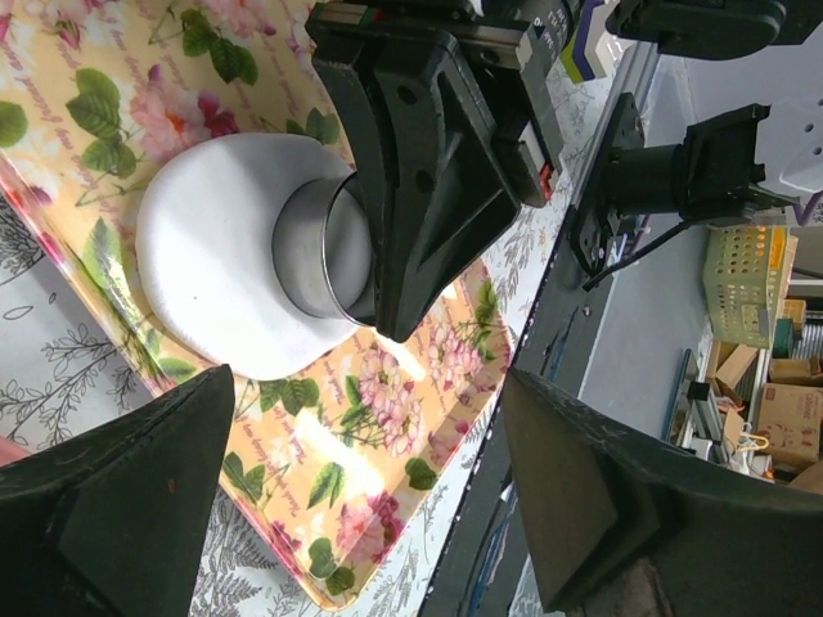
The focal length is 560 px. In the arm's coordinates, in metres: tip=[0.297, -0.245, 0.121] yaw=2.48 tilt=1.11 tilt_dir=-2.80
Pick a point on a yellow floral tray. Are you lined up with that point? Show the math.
Yellow floral tray: at (82, 86)
Where the gripper would land if lowered vertically: (180, 358)
Error right in the picture ≈ -0.038 m
Error up in the picture ≈ 0.096 m
Picture right, in the arm's axes = (cos(yaw), sin(yaw)) = (cos(2.48), sin(2.48)) = (-0.789, 0.614)
Picture up, in the arm's axes = (-sin(yaw), cos(yaw)) = (-0.614, -0.789)
Move = error right × picture right + error up × picture up = -0.038 × (-0.789, 0.614) + 0.096 × (-0.614, -0.789) = (-0.029, -0.099) m
Goal = tip + move = (0.297, -0.245) + (-0.029, -0.099) = (0.268, -0.344) m
Distance to move = √((-0.029)² + (-0.099)²) = 0.103 m
Lined up (within 0.02 m)? 0.103 ≥ 0.02, so no
